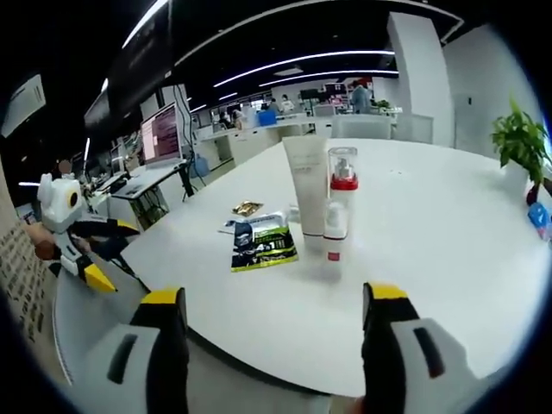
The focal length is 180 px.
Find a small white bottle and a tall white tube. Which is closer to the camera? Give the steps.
Small white bottle: pixel (336, 211), depth ≈ 18.9 cm
Tall white tube: pixel (305, 151), depth ≈ 22.6 cm
Comparison: 18.9 < 22.6
Closer: small white bottle
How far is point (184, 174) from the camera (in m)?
0.758
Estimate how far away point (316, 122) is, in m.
2.203
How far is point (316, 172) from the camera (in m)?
0.233
